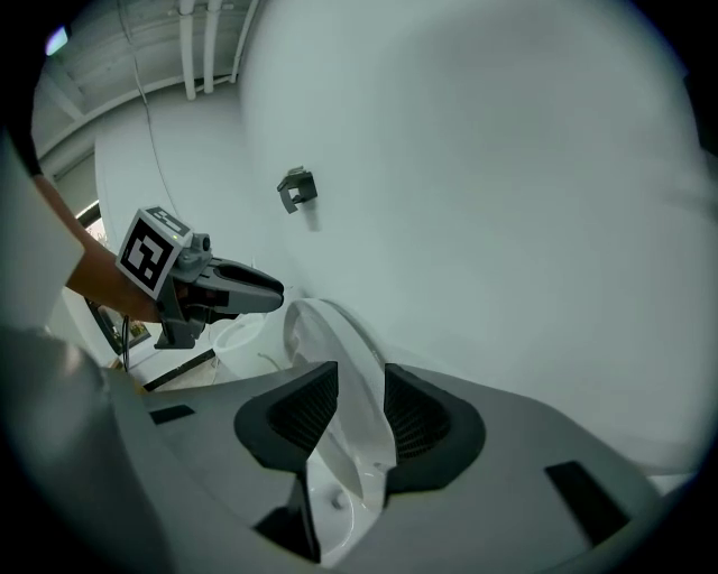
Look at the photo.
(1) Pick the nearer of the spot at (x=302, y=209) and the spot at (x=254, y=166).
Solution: The spot at (x=302, y=209), I think.
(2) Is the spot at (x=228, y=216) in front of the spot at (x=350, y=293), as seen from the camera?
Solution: No.
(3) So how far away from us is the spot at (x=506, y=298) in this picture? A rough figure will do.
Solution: Close to 27 centimeters.
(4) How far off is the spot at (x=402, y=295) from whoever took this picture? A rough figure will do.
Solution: I'd estimate 49 centimeters.
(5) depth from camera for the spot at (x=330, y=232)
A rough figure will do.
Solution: That's 66 centimeters.
